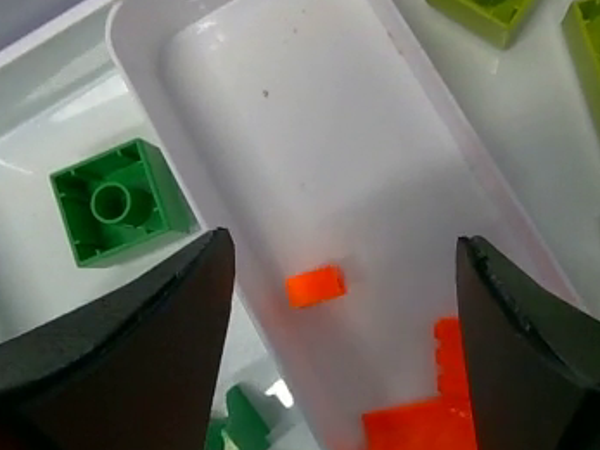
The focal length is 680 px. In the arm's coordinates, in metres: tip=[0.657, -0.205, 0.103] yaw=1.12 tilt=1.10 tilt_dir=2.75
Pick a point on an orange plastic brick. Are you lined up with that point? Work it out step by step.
Orange plastic brick: at (315, 286)
Going straight down, the gripper lands at: (376, 268)
Gap right in the picture ≈ -0.018 m
Gap up in the picture ≈ -0.006 m
Picture right, in the arm's axes = (cos(yaw), sin(yaw)) = (cos(1.12), sin(1.12)) = (0.436, 0.900)
Picture up, in the arm's axes = (-sin(yaw), cos(yaw)) = (-0.900, 0.436)
Move = gap right · picture right + gap up · picture up = -0.018 · (0.436, 0.900) + (-0.006) · (-0.900, 0.436) = (-0.002, -0.019) m
Goal = tip + move = (0.657, -0.205) + (-0.002, -0.019) = (0.655, -0.224) m
Distance to move = √((-0.002)² + (-0.019)²) = 0.019 m
Lined up (within 0.02 m)? 0.019 < 0.02, so yes
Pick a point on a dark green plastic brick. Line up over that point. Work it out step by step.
Dark green plastic brick: at (120, 199)
Going straight down, the gripper lands at: (376, 268)
Gap right in the picture ≈ -0.083 m
Gap up in the picture ≈ 0.021 m
Picture right, in the arm's axes = (cos(yaw), sin(yaw)) = (cos(1.12), sin(1.12)) = (0.436, 0.900)
Picture up, in the arm's axes = (-sin(yaw), cos(yaw)) = (-0.900, 0.436)
Move = gap right · picture right + gap up · picture up = -0.083 · (0.436, 0.900) + 0.021 · (-0.900, 0.436) = (-0.055, -0.066) m
Goal = tip + move = (0.657, -0.205) + (-0.055, -0.066) = (0.602, -0.271) m
Distance to move = √((-0.055)² + (-0.066)²) = 0.086 m
Lined up already (within 0.02 m)? 0.086 ≥ 0.02, so no
